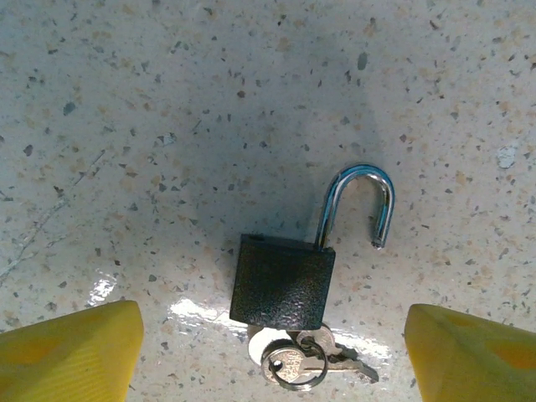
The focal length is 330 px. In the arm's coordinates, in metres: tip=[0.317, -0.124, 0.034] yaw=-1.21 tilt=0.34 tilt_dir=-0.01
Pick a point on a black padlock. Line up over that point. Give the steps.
Black padlock: pixel (282, 282)
Going straight down, the gripper lands at: (267, 300)
Offset right in the image ≈ 0.005 m
Offset up in the image ≈ 0.005 m
Image right, in the arm's axes = (cos(yaw), sin(yaw)) = (cos(-1.21), sin(-1.21)) = (0.353, -0.936)
Image up, in the arm's axes = (-sin(yaw), cos(yaw)) = (0.936, 0.353)
Move = offset right × image right + offset up × image up = 0.005 × (0.353, -0.936) + 0.005 × (0.936, 0.353) = (0.006, -0.003) m
Target = tip + move = (0.317, -0.124) + (0.006, -0.003) = (0.323, -0.127) m
Length of the move = √(0.006² + (-0.003)²) = 0.007 m
Lined up already (within 0.02 m)? 0.007 < 0.02, so yes
